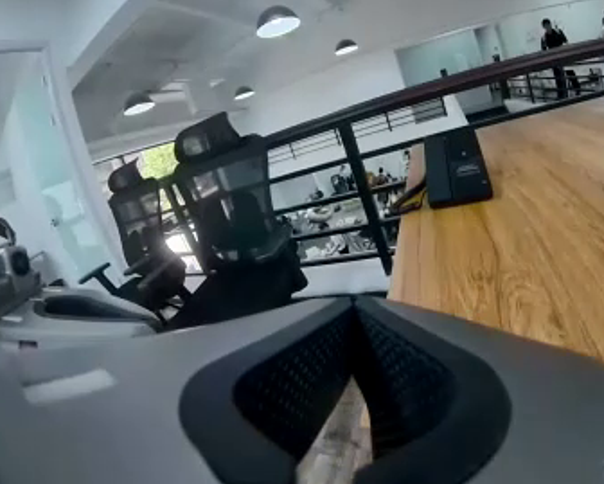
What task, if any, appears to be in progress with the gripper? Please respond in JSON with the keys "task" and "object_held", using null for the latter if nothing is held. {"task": "no clear manipulation under way; the empty gripper is beside a table", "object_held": null}
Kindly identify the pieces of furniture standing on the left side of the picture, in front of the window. Black office chairs with headrests
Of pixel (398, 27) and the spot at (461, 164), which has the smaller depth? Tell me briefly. The spot at (461, 164) is the nearer one.
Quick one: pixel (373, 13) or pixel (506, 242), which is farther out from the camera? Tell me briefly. The farther one is pixel (373, 13).
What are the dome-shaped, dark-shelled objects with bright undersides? Hanging ceiling lamps
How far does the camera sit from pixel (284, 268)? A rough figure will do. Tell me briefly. 1.2 m from the camera.
